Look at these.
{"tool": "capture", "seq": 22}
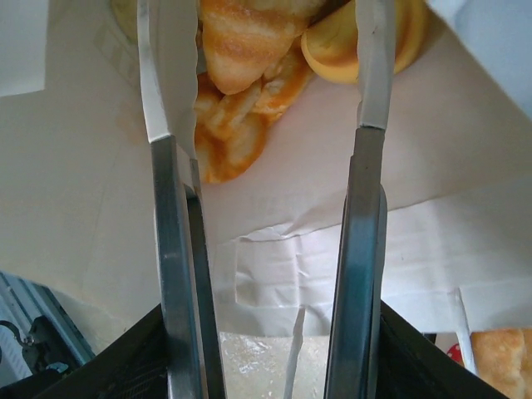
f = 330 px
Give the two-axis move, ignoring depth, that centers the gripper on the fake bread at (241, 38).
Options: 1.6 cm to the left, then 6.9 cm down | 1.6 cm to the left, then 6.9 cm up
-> 1.6 cm to the left, then 6.9 cm up
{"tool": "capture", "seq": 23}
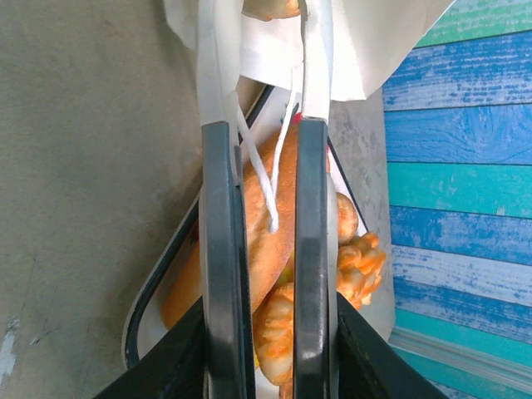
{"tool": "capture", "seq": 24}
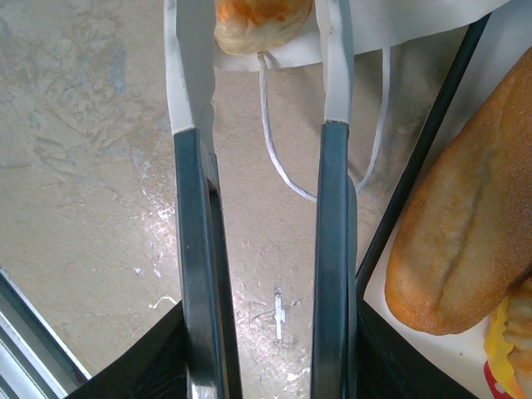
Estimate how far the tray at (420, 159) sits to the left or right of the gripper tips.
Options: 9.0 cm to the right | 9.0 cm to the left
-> 9.0 cm to the right
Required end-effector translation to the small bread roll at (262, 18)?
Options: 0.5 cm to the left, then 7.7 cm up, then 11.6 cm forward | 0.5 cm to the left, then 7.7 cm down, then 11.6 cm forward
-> 0.5 cm to the left, then 7.7 cm up, then 11.6 cm forward
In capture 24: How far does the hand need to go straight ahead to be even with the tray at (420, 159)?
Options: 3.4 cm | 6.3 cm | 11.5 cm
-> 11.5 cm
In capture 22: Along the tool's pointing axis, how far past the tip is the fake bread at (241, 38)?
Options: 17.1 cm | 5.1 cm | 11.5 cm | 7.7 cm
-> 11.5 cm
